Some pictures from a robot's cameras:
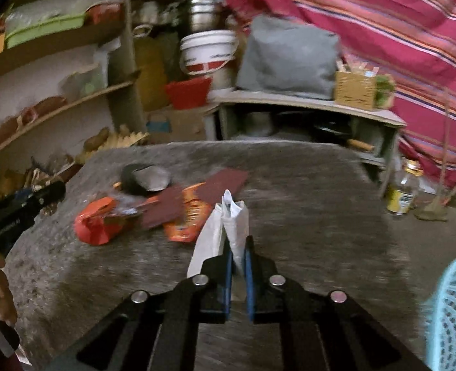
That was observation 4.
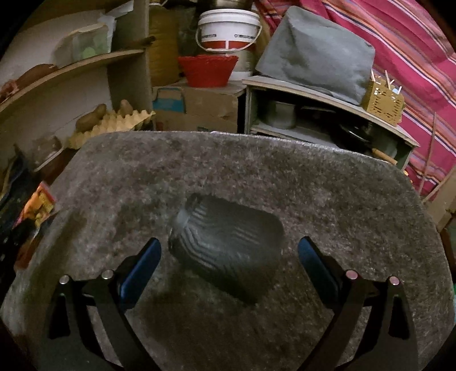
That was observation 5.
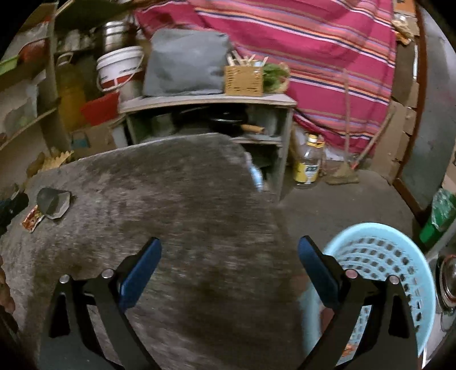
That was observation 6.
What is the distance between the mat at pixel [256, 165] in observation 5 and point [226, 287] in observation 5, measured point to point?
approximately 16cm
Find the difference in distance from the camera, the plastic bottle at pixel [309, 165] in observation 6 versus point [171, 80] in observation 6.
approximately 26cm
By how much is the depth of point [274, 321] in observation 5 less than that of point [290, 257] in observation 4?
10cm
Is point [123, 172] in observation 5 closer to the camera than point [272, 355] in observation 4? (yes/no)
no
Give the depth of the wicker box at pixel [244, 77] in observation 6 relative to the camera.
approximately 59cm
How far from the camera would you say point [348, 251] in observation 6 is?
approximately 21cm
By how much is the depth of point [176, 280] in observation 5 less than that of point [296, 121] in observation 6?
92cm
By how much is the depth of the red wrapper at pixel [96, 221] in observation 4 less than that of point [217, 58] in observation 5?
26cm
